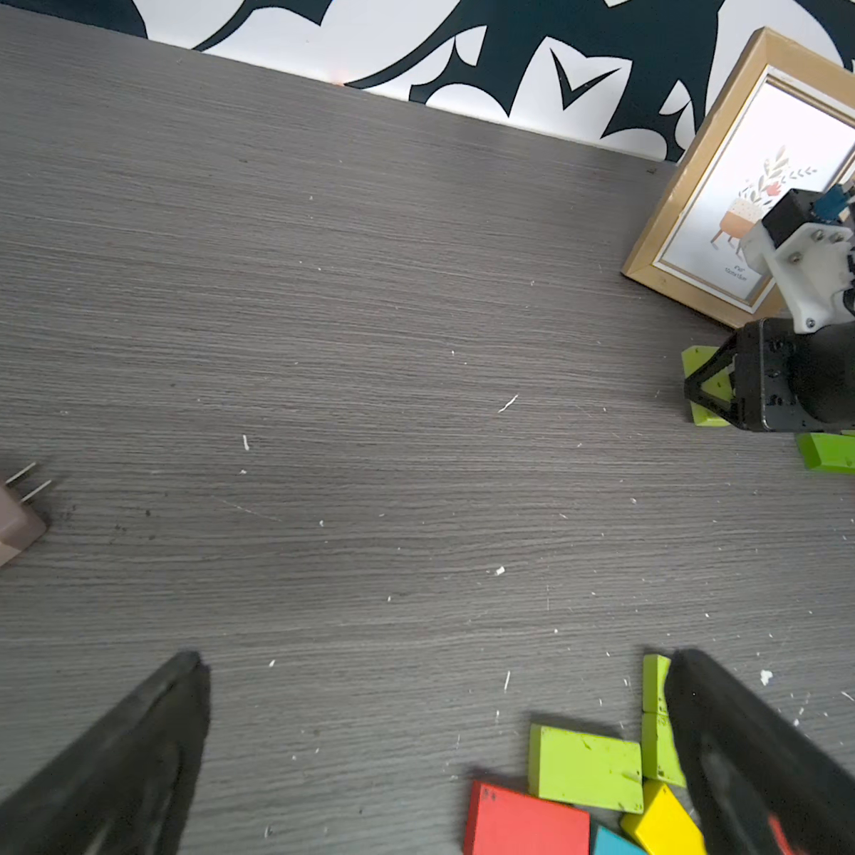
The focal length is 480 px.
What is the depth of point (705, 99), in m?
0.538
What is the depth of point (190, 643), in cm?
24.2
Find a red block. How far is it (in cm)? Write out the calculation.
Location: (519, 824)
Edges: (468, 818), (589, 818)
Apparent size = 589 − 468 = 121 px
True size ≈ 6.2 cm
Depth = focal length × true size / apparent size = 480 × 6.2 / 121 = 24.6 cm
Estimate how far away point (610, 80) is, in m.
0.516
